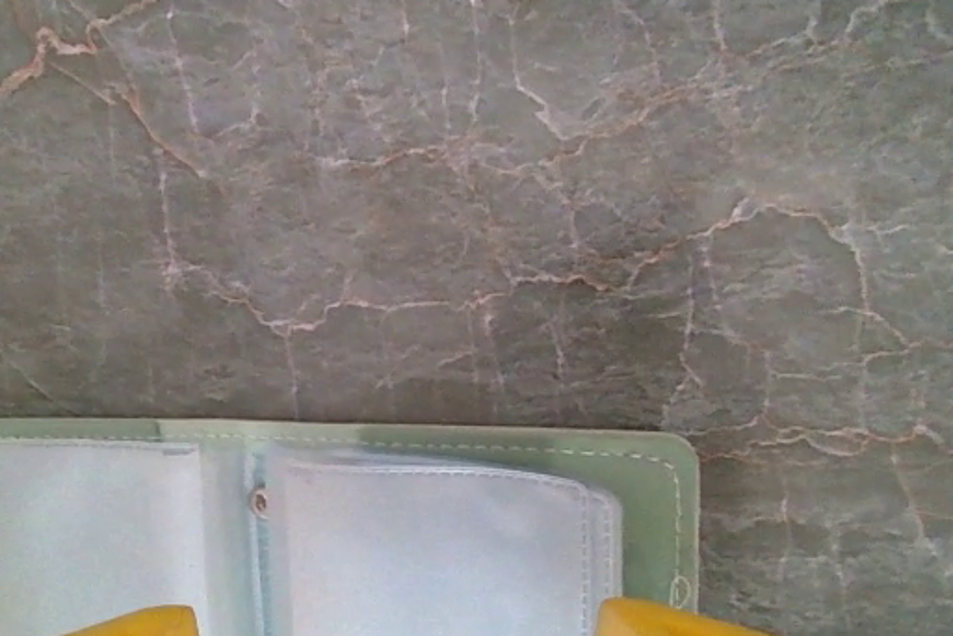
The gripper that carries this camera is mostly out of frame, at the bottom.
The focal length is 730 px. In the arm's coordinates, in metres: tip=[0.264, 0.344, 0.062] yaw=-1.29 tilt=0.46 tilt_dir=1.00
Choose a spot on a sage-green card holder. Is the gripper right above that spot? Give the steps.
Sage-green card holder: pixel (396, 584)
Where the gripper would land: (459, 534)
Error right in the picture ≈ -0.012 m
Error up in the picture ≈ -0.011 m
Picture right, in the arm's axes = (cos(yaw), sin(yaw)) = (cos(-1.29), sin(-1.29)) = (0.277, -0.961)
Picture up, in the arm's axes = (-sin(yaw), cos(yaw)) = (0.961, 0.277)
Move = error right · picture right + error up · picture up = -0.012 · (0.277, -0.961) + (-0.011) · (0.961, 0.277) = (-0.014, 0.008) m
New position = tip + move = (0.264, 0.344) + (-0.014, 0.008) = (0.250, 0.352) m
Length of the move = √((-0.014)² + 0.008²) = 0.016 m
Lined up (within 0.02 m)? 0.016 < 0.02, so yes
